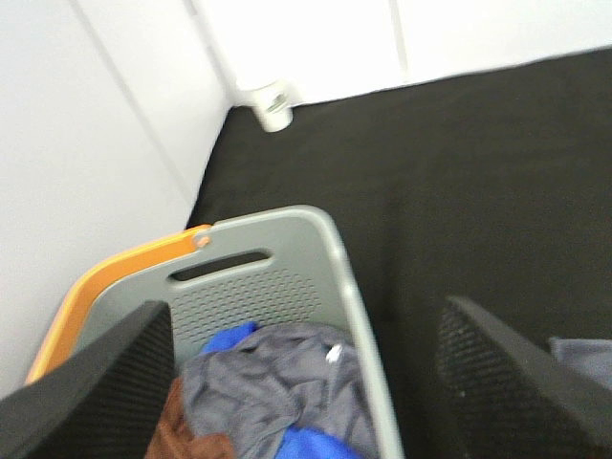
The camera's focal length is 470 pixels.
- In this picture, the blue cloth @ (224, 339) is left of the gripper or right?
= left
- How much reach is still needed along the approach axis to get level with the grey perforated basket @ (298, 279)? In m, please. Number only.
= 0.349
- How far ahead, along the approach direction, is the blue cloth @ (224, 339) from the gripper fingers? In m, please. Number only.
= 0.351
